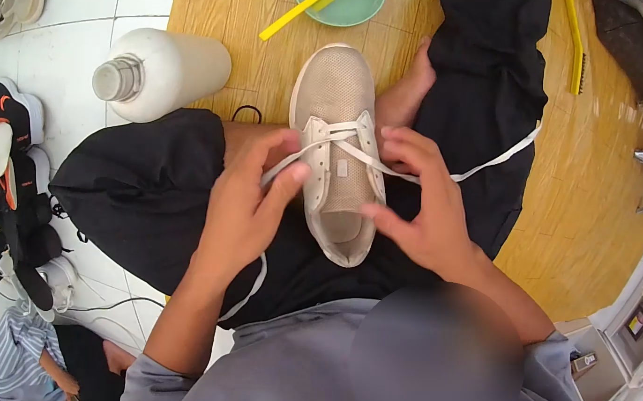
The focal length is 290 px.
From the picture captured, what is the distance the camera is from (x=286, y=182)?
0.804ft

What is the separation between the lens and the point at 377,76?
37.2cm

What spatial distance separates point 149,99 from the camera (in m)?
0.186

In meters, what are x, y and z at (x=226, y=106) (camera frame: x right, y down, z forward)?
(-0.136, -0.135, 0.382)

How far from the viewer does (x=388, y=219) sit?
256mm

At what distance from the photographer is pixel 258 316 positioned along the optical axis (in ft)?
1.199

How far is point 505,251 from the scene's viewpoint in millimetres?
536

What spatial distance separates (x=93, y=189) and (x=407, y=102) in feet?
1.227

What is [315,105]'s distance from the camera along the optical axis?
0.962 ft

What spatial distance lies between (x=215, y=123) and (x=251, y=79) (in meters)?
0.091

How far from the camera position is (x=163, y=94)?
0.632ft

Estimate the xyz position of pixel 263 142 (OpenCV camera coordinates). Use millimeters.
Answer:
(-53, -53, 259)

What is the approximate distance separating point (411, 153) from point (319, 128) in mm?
102

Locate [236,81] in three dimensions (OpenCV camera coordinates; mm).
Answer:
(-118, -168, 368)

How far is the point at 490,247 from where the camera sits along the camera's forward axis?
312mm
